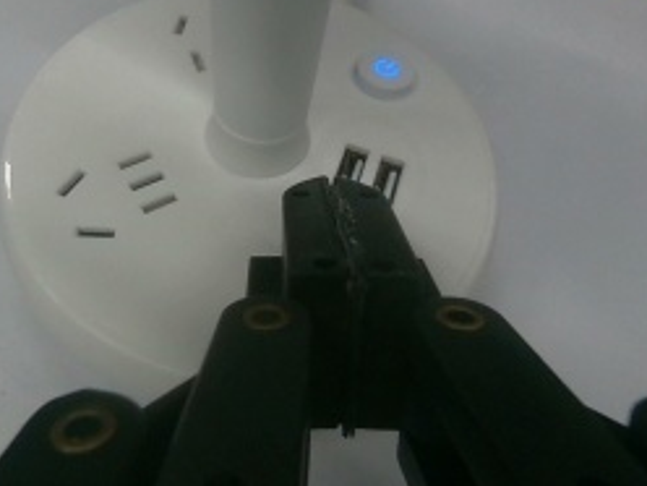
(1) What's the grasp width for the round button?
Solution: 1.5 cm
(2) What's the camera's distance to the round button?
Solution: 14.7 cm
